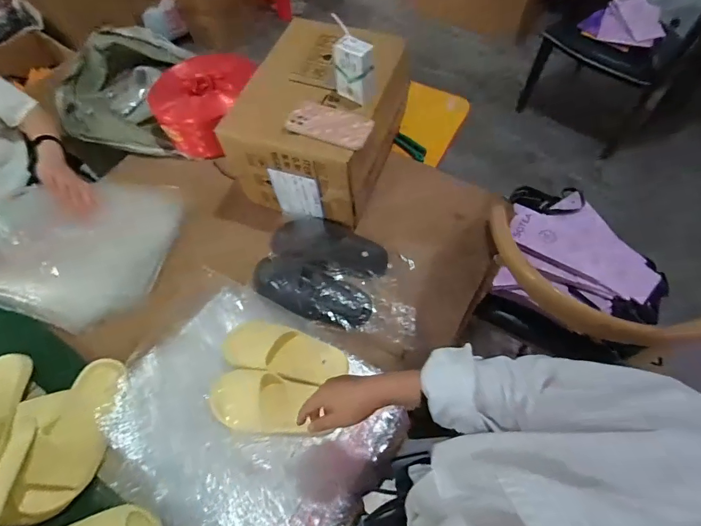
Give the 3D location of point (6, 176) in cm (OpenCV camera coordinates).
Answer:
(-88.1, -22.1, 106.5)

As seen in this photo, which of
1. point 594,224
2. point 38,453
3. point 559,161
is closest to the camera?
point 38,453

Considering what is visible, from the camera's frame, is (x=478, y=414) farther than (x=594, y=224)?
No

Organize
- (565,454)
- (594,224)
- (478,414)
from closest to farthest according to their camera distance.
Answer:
(565,454) < (478,414) < (594,224)

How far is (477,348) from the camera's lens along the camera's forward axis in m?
1.26

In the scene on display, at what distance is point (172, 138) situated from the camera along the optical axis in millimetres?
1006

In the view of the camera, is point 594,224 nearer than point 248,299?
No

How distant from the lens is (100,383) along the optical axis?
2.423 feet

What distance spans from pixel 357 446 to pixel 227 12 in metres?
2.15

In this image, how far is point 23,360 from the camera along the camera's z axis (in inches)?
30.24

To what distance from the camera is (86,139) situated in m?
1.06

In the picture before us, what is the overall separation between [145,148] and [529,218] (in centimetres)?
103.3

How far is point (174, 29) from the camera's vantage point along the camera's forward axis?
1.97 meters

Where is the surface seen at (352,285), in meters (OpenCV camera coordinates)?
(0.005, 0.045, 0.802)

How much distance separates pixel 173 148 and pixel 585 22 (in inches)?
60.95

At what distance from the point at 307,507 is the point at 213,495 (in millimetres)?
155

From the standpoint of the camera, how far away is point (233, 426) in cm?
70.0

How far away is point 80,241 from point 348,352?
26.40 inches

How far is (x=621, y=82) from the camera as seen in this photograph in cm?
154.0

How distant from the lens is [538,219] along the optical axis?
1007 millimetres

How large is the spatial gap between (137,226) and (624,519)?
108.7 cm

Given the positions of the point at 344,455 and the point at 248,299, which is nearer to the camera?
the point at 344,455

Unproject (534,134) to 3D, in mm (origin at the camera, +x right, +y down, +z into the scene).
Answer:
(770, -536, 1646)
